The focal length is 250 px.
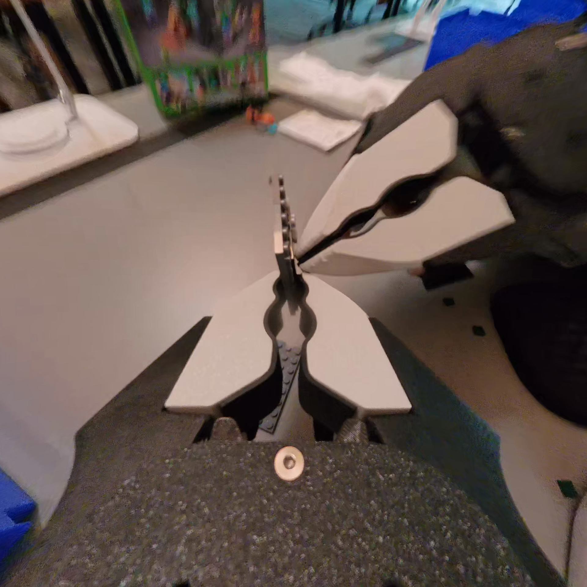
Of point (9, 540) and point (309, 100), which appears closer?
point (9, 540)

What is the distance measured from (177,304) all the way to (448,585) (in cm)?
22.6

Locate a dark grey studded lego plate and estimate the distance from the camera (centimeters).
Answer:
(284, 228), 10.0 centimeters

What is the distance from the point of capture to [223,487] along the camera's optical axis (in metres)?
0.04

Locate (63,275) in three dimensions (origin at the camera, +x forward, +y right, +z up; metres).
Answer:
(0.229, -0.213, 0.017)

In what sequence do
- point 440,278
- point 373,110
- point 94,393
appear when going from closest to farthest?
point 94,393 < point 440,278 < point 373,110

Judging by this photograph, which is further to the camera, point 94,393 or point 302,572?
point 94,393

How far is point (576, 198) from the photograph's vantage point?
103mm

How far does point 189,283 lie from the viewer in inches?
9.16

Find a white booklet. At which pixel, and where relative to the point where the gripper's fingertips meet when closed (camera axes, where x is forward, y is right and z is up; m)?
(317, 130), offset (0.241, 0.039, 0.246)

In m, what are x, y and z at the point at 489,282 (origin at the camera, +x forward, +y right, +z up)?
(0.255, 0.203, 0.012)

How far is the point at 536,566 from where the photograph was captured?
4.1 cm

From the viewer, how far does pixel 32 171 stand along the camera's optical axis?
0.967 feet

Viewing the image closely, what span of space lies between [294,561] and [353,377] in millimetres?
41

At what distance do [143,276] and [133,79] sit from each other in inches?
58.34

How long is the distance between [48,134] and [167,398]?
1.493 feet

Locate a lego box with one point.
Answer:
(203, 54)

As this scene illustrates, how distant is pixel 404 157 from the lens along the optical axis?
0.11m

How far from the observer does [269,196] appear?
0.30 m

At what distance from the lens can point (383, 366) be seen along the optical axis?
0.07 meters
